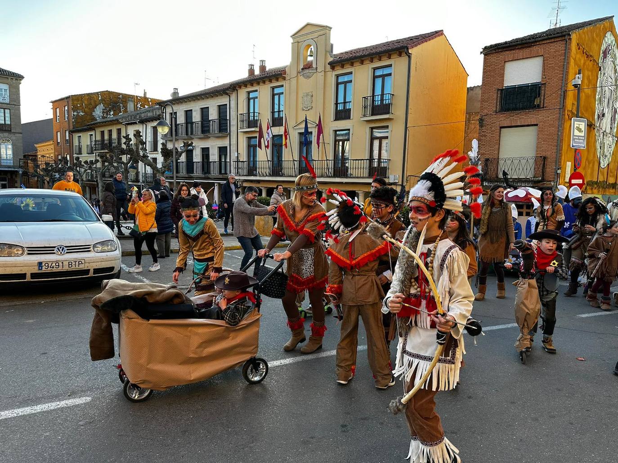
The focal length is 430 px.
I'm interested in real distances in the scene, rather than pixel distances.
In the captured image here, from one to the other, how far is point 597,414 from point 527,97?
18026mm

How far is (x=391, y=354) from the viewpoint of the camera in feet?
16.1

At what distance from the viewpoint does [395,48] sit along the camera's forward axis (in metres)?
22.1

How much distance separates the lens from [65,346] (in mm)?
4762

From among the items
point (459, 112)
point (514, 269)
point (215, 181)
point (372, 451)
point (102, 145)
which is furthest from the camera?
point (102, 145)

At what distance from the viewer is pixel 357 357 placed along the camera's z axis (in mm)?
4863

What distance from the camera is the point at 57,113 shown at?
5228 centimetres

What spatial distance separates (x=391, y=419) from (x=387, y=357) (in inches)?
25.3

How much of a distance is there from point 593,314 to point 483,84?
15645mm

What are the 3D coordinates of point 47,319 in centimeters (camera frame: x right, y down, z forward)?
(-347, 116, 567)

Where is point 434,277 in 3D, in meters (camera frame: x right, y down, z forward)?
(0.80, 0.29, 2.71)

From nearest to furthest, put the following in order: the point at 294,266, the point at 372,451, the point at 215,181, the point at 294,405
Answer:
1. the point at 372,451
2. the point at 294,405
3. the point at 294,266
4. the point at 215,181

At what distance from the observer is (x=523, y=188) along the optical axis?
12.0 m

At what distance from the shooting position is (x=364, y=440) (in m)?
3.17

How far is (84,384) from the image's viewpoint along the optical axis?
388cm

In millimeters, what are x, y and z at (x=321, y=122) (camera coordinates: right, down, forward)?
(667, -5867, 23109)

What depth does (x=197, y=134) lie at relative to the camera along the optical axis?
1329 inches

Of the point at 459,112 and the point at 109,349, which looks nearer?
the point at 109,349

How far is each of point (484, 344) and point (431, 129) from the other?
20.3m

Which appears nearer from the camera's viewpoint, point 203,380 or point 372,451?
point 372,451

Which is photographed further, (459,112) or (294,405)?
(459,112)

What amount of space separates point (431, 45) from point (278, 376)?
23.1m

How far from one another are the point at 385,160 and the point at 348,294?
20.3 meters
